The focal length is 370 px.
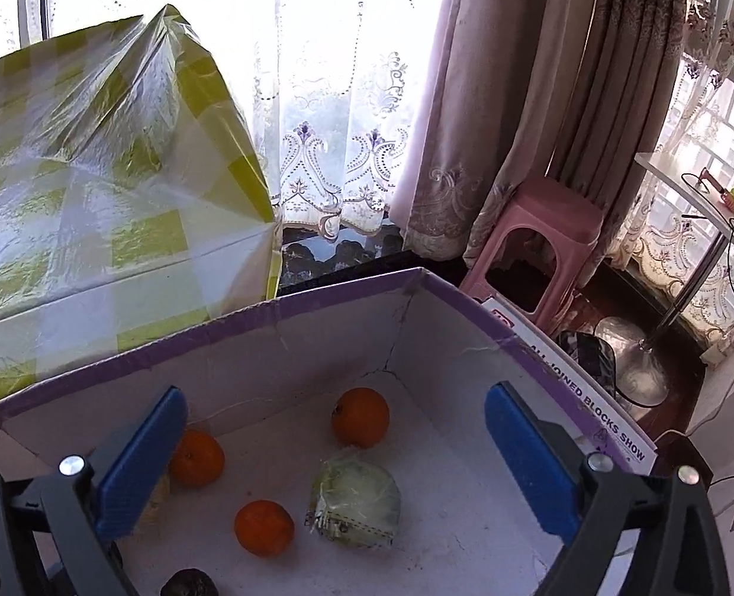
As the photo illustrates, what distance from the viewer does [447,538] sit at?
216 mm

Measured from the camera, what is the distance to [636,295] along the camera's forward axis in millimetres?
1297

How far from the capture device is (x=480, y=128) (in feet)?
2.762

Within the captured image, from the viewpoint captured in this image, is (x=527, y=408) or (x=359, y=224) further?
(x=359, y=224)

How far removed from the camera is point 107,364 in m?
0.152

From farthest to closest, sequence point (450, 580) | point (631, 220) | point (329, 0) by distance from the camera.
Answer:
point (631, 220) → point (329, 0) → point (450, 580)

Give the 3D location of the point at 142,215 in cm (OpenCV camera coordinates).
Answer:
(-17.7, -6.5, 24.4)

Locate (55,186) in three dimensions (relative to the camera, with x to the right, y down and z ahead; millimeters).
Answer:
(-320, -115, 262)

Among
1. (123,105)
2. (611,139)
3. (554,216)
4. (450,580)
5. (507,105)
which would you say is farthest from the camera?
(611,139)

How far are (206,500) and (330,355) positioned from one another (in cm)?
14.0

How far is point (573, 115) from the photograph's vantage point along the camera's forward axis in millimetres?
1061

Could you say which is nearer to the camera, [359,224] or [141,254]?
[141,254]

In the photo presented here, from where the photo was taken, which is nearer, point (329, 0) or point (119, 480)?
point (119, 480)

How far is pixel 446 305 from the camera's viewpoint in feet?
0.779

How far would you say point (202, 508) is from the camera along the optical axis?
203mm

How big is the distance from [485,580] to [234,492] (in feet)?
0.630

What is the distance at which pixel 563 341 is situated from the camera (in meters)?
1.208

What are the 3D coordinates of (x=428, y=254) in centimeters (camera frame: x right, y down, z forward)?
(20.1, -14.0, 117.9)

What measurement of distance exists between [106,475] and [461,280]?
1256 mm

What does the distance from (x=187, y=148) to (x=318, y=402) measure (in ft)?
0.767

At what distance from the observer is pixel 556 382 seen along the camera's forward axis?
19.2 centimetres

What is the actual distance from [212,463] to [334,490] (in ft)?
0.274

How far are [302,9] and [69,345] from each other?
802mm
